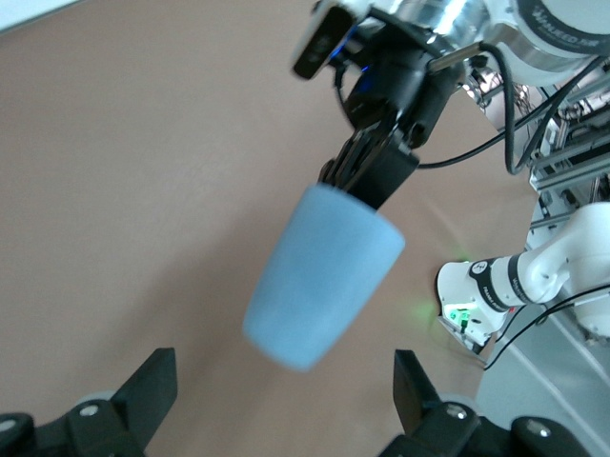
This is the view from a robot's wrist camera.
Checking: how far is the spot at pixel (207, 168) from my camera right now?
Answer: 0.696 meters
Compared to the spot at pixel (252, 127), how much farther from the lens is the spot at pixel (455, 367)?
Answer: 0.127 meters
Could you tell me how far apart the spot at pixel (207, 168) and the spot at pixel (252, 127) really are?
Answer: 0.145 meters
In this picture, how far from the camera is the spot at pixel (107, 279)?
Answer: 0.563 meters
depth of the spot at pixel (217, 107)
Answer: 0.742 meters
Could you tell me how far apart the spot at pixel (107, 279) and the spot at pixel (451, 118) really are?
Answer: 1.070 meters
